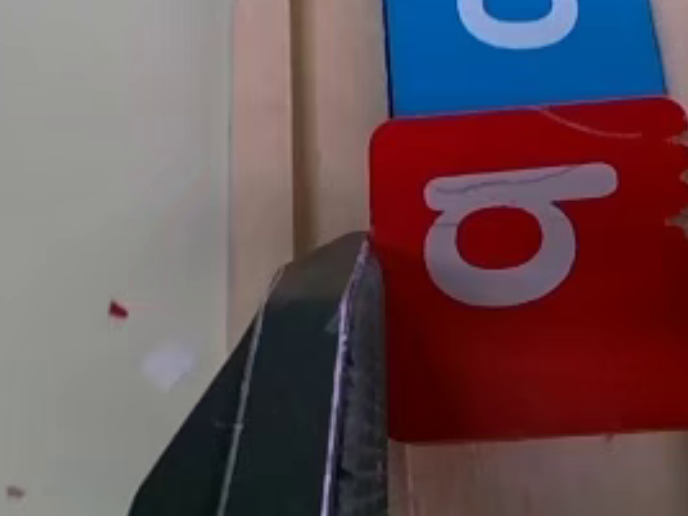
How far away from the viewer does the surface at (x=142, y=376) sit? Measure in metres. 0.116 metres.
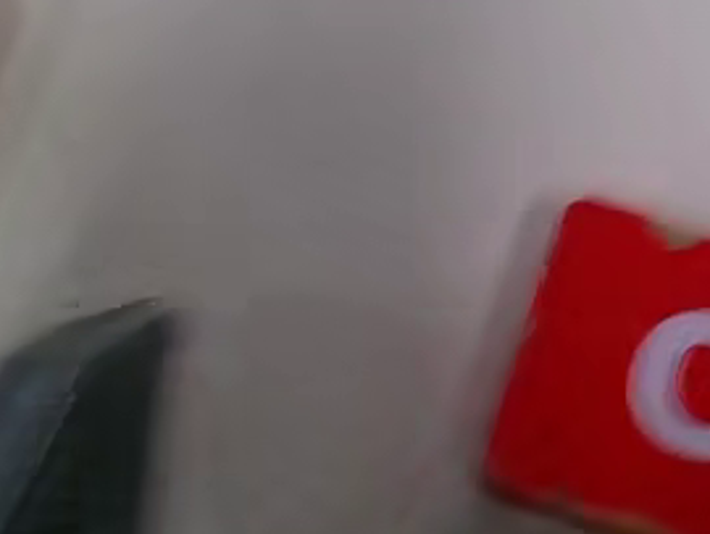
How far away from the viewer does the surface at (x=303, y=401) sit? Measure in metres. 0.106 metres.
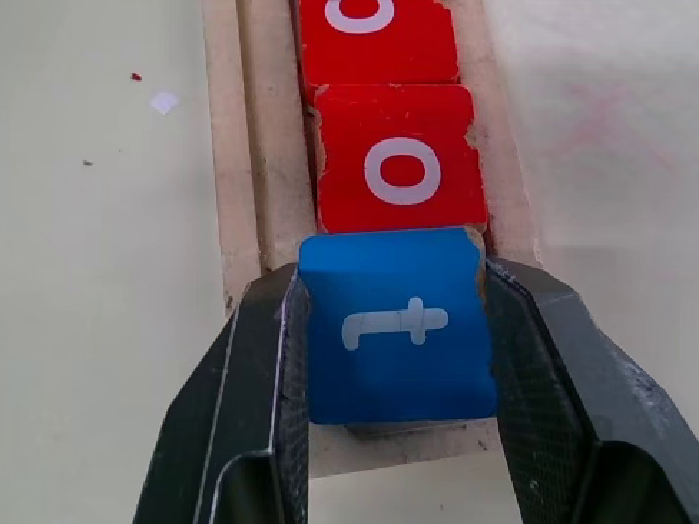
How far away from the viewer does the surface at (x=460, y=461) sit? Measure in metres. 0.101 metres.
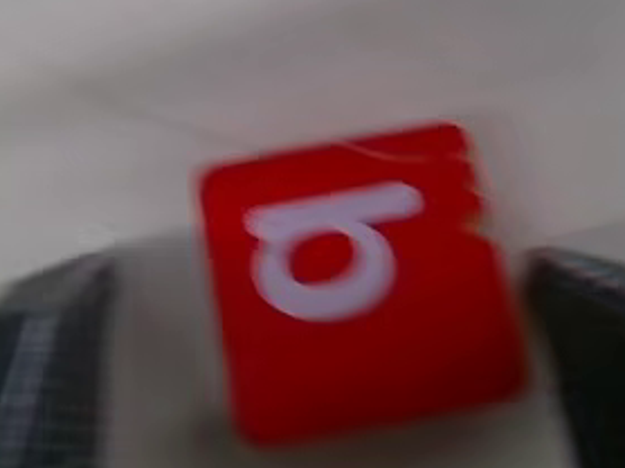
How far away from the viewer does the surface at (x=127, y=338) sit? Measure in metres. 0.100 metres.
